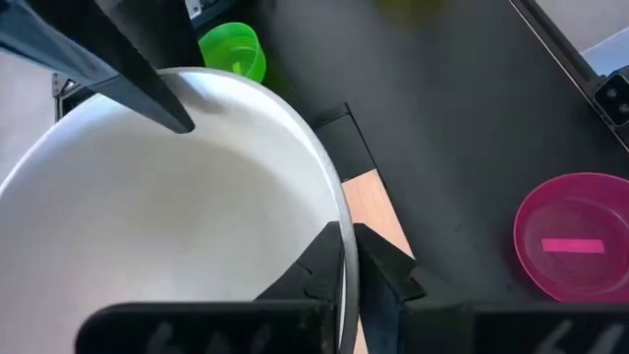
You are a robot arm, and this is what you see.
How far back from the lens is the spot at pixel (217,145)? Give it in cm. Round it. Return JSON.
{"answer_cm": 15}

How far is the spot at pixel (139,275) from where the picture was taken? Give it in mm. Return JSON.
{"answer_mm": 152}

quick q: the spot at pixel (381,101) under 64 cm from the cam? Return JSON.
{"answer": true}

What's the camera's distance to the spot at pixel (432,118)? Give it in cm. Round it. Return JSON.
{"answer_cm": 38}

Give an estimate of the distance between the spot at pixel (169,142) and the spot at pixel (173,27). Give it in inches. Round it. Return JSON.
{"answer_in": 2}

